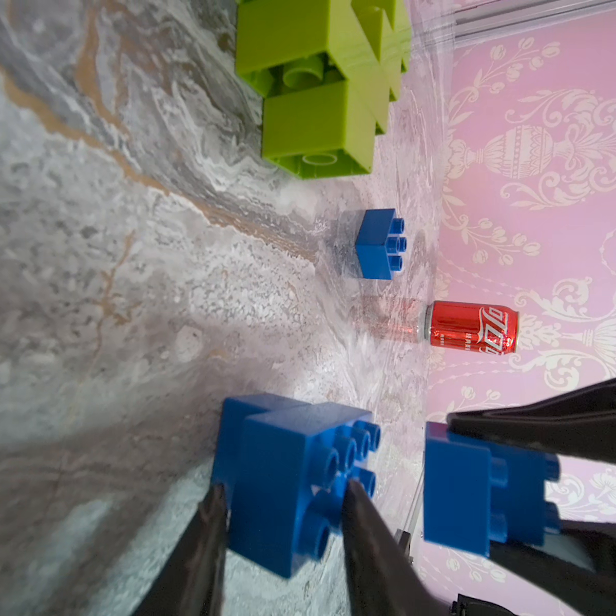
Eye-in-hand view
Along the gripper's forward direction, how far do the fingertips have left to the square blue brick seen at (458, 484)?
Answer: 1.4 centimetres ahead.
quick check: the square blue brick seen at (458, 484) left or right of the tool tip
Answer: Right, judging by the image.
